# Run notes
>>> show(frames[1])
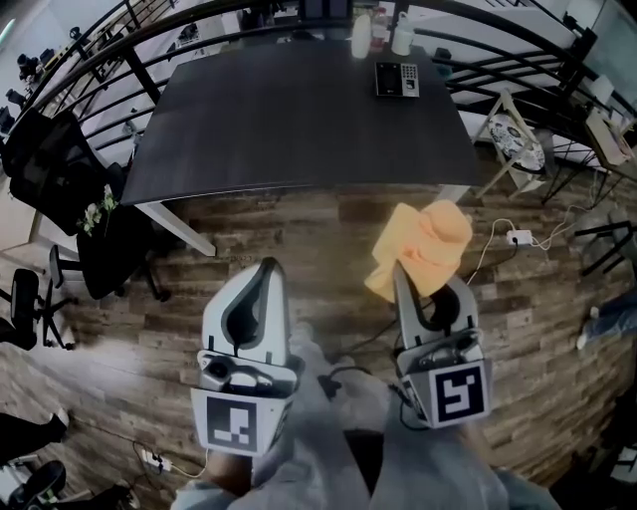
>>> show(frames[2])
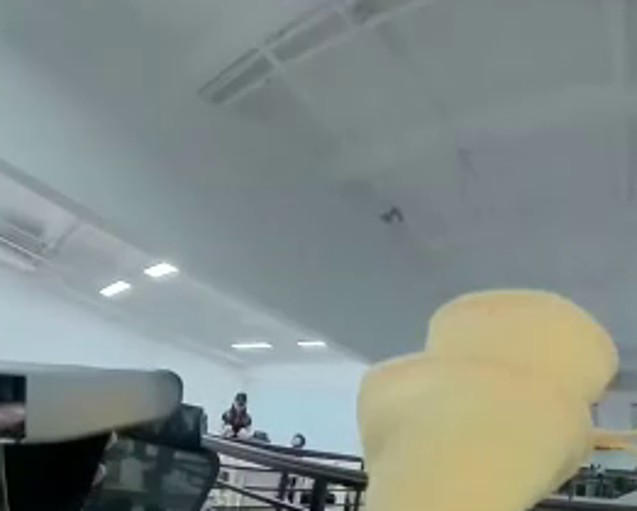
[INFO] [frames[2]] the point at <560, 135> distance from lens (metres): 2.5
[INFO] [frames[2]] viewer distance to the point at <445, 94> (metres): 2.6
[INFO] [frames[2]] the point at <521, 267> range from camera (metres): 3.9
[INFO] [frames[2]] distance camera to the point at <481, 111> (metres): 2.6
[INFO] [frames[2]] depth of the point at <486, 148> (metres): 2.9
